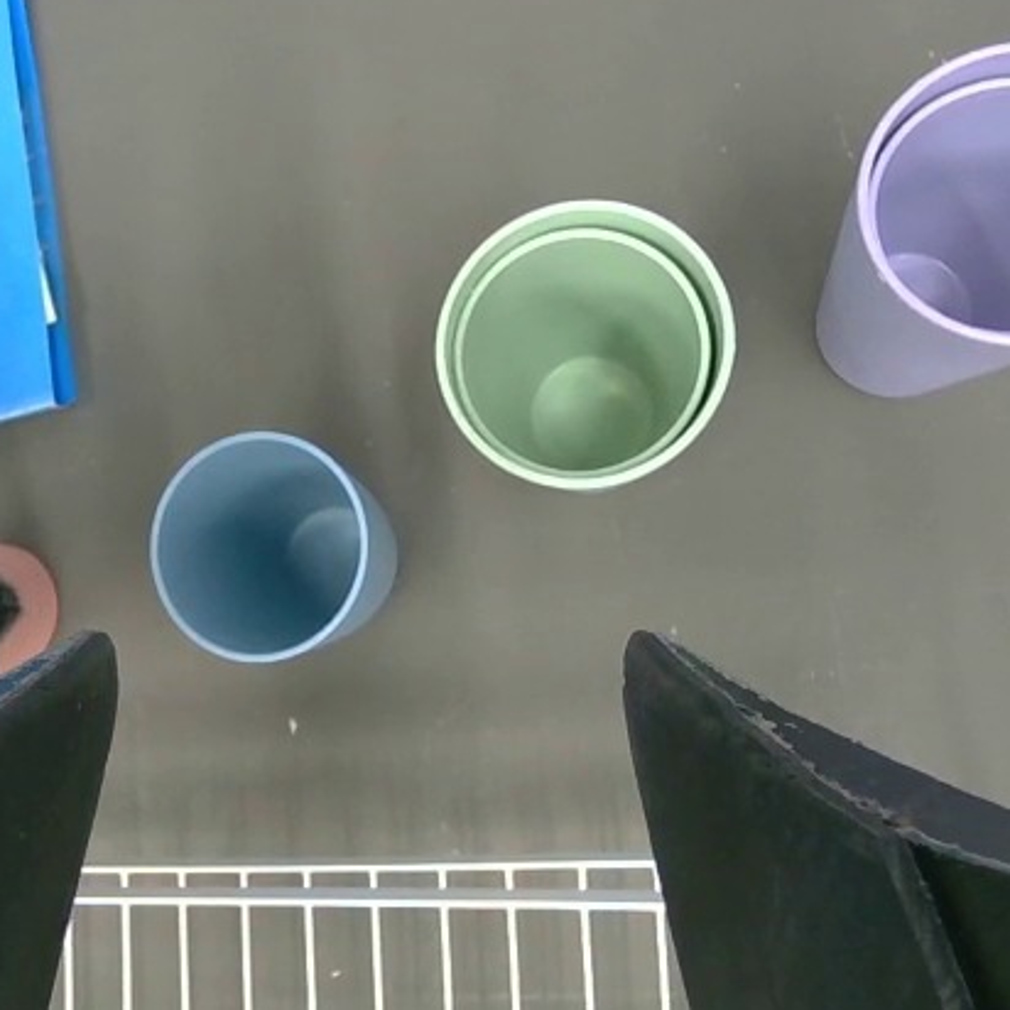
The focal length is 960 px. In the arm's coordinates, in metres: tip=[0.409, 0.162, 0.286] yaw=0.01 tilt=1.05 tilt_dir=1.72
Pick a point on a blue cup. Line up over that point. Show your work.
Blue cup: pixel (275, 552)
Where the gripper would land: (524, 667)
Offset right in the picture ≈ -0.106 m
Offset up in the picture ≈ 0.049 m
Picture right, in the arm's axes = (cos(yaw), sin(yaw)) = (cos(0.01), sin(0.01)) = (1.000, 0.010)
Picture up, in the arm's axes = (-sin(yaw), cos(yaw)) = (-0.010, 1.000)
Move = offset right × picture right + offset up × picture up = -0.106 × (1.000, 0.010) + 0.049 × (-0.010, 1.000) = (-0.106, 0.048) m
Target = tip + move = (0.409, 0.162) + (-0.106, 0.048) = (0.303, 0.210) m
Length of the move = √((-0.106)² + 0.048²) = 0.116 m
Lined up already (within 0.02 m)? 0.116 ≥ 0.02, so no
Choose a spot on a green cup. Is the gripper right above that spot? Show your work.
Green cup: pixel (584, 341)
Where the gripper would land: (524, 667)
Offset right in the picture ≈ 0.029 m
Offset up in the picture ≈ 0.133 m
Picture right, in the arm's axes = (cos(yaw), sin(yaw)) = (cos(0.01), sin(0.01)) = (1.000, 0.010)
Picture up, in the arm's axes = (-sin(yaw), cos(yaw)) = (-0.010, 1.000)
Move = offset right × picture right + offset up × picture up = 0.029 × (1.000, 0.010) + 0.133 × (-0.010, 1.000) = (0.028, 0.133) m
Target = tip + move = (0.409, 0.162) + (0.028, 0.133) = (0.437, 0.295) m
Length of the move = √(0.028² + 0.133²) = 0.136 m
Lined up (within 0.02 m)? 0.136 ≥ 0.02, so no
